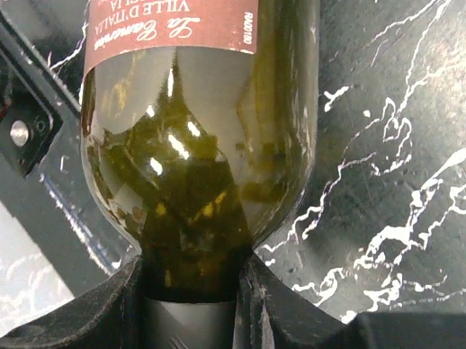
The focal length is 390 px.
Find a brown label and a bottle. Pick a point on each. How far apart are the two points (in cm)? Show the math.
Brown label: at (138, 22), depth ≈ 9.9 cm
Bottle: at (198, 93), depth ≈ 9.8 cm
Gap across the image ≈ 2.4 cm
Depth gap = 9.9 − 9.8 = 0.1 cm
Total distance = √(gap across the image² + depth gap²) = √(2.4² + 0.1²) = 2.4 cm
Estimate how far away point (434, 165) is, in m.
0.20
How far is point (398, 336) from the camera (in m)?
0.03
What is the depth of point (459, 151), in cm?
18.9
